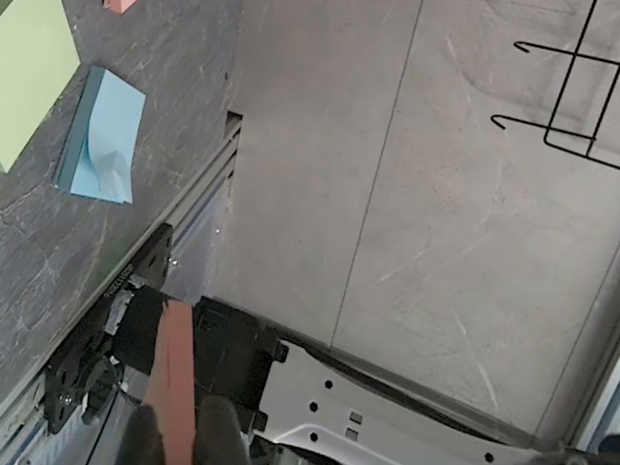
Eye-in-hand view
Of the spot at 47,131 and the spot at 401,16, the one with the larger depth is the spot at 401,16.
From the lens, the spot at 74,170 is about 382 millimetres away.
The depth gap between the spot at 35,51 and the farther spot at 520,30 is 381 millimetres.
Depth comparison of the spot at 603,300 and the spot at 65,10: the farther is the spot at 603,300.
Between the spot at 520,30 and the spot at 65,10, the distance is 499 millimetres.
